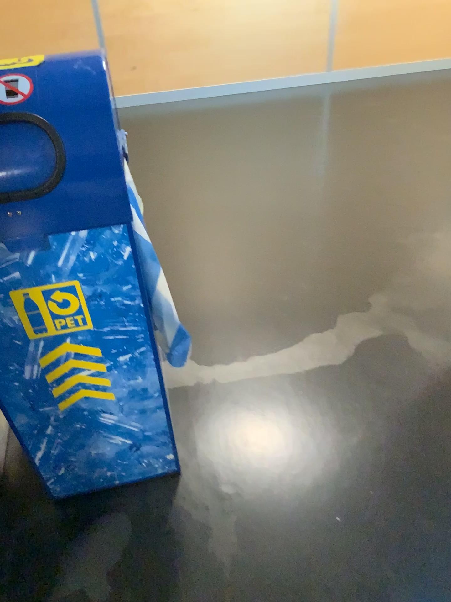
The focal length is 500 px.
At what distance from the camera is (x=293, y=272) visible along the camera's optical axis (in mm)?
2111

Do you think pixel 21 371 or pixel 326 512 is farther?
pixel 326 512

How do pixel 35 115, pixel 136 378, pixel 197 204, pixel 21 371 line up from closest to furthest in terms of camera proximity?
pixel 35 115 → pixel 21 371 → pixel 136 378 → pixel 197 204

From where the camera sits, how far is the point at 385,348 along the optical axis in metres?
1.76

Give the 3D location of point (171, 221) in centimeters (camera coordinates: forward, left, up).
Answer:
(245, 26, 36)

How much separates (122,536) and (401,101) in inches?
131

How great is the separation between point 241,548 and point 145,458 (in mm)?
336

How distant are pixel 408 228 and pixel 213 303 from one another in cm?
102

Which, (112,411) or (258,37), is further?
(258,37)

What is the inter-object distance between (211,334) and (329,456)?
0.63 metres

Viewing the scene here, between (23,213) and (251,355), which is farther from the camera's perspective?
(251,355)

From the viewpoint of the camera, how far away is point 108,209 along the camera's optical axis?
87 cm

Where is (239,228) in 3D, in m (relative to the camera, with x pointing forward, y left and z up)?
(2.39, -0.07, 0.32)

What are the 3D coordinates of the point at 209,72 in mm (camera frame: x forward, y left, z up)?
(3596, 111, 1598)

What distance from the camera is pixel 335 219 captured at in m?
2.40

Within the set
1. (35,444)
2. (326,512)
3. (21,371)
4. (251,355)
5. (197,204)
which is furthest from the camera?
(197,204)

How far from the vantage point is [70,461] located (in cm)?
129

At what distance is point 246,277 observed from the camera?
2.11 meters

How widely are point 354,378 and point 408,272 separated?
635 millimetres

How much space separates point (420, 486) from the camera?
137 cm

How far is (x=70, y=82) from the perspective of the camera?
2.68 ft

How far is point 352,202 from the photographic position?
2.51m

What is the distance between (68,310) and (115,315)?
92 millimetres
